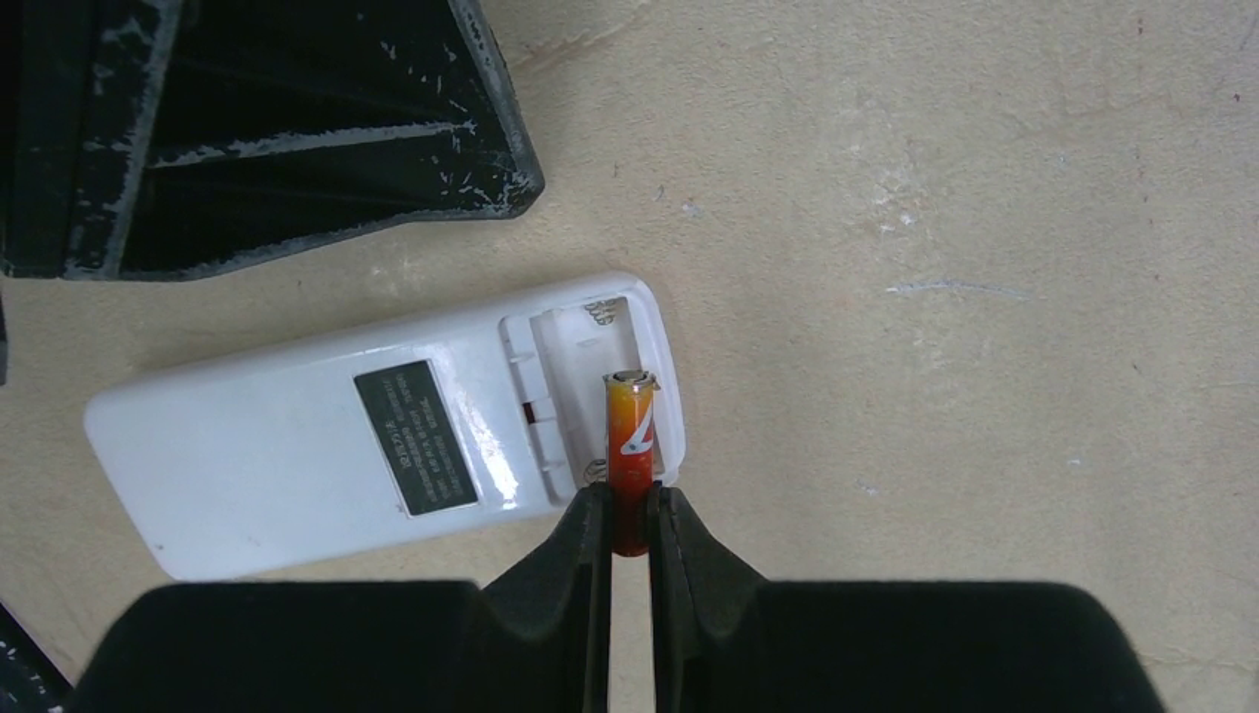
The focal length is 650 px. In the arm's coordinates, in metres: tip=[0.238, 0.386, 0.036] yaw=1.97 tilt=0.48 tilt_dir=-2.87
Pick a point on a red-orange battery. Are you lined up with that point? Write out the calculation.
Red-orange battery: at (631, 385)
Where the gripper would land: (628, 438)
Gap right in the image: about 0.000 m
Gap up in the image: about 0.025 m
Image right, in the arm's axes = (cos(yaw), sin(yaw)) = (cos(1.97), sin(1.97)) = (-0.389, 0.921)
Image up, in the arm's axes = (-sin(yaw), cos(yaw)) = (-0.921, -0.389)
Move = gap right * image right + gap up * image up = 0.000 * (-0.389, 0.921) + 0.025 * (-0.921, -0.389) = (-0.023, -0.010) m
Target = tip + move = (0.238, 0.386) + (-0.023, -0.010) = (0.215, 0.376) m
Distance to move = sqrt((-0.023)^2 + (-0.010)^2) = 0.025 m
Lined up (within 0.02 m)? 0.025 >= 0.02, so no
